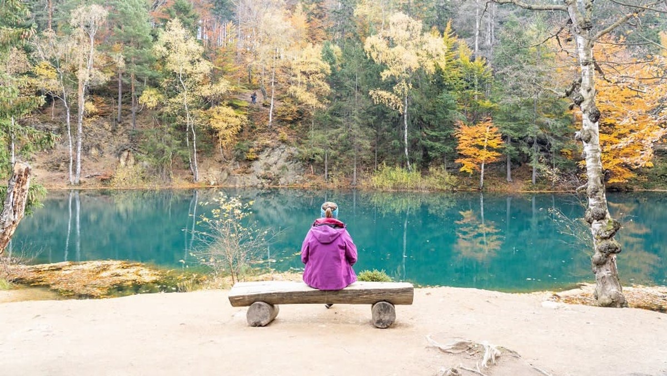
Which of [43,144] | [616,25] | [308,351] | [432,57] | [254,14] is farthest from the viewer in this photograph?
[254,14]

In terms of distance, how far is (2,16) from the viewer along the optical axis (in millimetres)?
8969

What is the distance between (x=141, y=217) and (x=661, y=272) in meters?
17.8

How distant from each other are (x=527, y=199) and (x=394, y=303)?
2160 centimetres

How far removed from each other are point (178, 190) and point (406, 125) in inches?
600

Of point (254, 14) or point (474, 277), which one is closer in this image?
point (474, 277)

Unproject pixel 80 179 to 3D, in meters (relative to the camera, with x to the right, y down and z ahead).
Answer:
(-15.79, -0.54, 25.89)

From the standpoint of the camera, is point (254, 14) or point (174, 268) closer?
point (174, 268)

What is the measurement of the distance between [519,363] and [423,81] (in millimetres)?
26090

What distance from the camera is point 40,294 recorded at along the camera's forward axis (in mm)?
7961

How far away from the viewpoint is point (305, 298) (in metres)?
4.38

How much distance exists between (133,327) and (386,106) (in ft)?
83.4

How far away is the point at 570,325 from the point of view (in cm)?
466

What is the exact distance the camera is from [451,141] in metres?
28.3

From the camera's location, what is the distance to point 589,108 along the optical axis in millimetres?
6297

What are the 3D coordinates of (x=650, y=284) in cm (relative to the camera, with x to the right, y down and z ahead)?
(687, 209, 900)

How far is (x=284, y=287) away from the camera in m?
4.44

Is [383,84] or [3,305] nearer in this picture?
[3,305]

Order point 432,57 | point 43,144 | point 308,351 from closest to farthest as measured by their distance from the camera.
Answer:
point 308,351 < point 43,144 < point 432,57

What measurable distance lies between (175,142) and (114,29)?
28.8 ft

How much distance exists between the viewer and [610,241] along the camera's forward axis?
20.1ft

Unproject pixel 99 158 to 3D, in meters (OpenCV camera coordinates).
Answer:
(-15.29, -1.95, 27.17)

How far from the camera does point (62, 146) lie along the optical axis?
1051 inches
